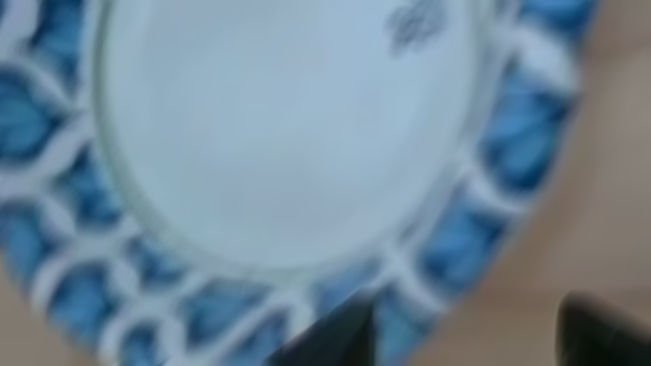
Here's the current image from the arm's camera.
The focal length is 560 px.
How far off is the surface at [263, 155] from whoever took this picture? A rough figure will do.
7 in
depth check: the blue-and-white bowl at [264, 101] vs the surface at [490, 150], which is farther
The blue-and-white bowl at [264, 101]
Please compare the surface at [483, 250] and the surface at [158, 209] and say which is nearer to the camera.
The surface at [483, 250]
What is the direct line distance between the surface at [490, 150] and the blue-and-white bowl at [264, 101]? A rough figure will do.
4 in
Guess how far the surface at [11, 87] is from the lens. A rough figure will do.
7 in
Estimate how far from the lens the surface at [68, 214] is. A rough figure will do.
7 in
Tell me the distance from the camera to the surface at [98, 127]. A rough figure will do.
8 in
